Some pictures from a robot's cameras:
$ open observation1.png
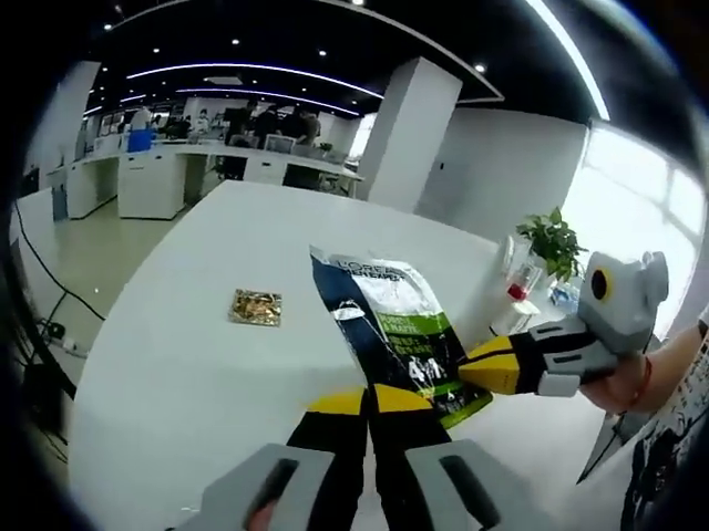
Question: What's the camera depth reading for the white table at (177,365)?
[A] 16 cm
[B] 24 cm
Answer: A

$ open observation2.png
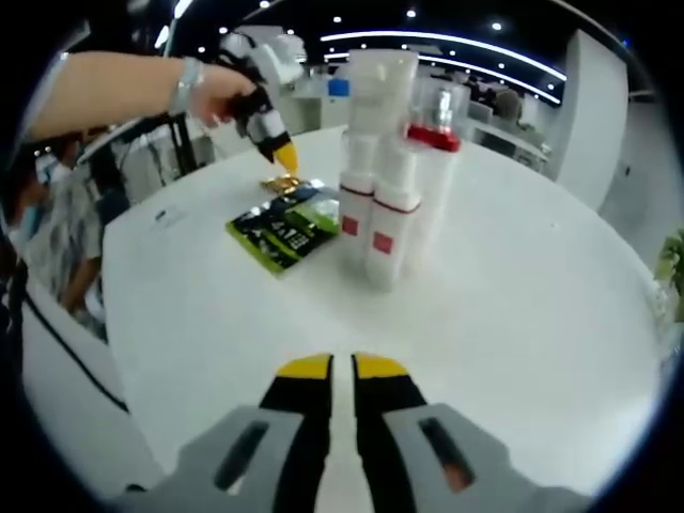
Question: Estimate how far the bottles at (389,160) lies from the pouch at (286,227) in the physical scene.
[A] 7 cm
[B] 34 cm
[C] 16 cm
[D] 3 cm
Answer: C

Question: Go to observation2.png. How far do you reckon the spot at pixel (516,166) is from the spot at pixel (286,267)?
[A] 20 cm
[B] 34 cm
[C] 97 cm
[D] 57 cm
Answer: C

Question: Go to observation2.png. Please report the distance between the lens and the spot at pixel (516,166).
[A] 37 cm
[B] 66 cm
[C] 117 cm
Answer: B

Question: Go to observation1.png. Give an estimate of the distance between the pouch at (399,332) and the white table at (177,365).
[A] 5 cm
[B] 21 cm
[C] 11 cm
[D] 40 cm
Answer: B

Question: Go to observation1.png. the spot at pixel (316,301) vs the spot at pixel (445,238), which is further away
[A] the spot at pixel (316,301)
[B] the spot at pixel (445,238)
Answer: B

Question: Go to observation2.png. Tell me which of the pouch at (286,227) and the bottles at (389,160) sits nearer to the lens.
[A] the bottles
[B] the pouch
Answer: A

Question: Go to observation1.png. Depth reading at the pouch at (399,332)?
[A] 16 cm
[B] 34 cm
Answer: A

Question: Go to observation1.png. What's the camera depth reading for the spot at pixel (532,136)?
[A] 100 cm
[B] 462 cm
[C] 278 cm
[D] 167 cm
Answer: D

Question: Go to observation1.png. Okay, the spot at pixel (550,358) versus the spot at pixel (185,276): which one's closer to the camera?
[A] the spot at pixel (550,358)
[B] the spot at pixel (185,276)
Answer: A

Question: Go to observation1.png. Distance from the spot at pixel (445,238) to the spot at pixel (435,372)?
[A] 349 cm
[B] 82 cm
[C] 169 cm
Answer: B

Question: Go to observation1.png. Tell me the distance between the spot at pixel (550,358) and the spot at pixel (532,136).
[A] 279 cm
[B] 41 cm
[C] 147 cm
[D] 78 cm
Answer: A

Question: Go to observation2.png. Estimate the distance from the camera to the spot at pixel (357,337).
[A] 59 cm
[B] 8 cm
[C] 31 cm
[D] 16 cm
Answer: D

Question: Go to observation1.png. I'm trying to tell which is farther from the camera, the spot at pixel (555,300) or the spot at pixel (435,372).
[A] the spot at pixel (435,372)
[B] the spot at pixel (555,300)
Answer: B

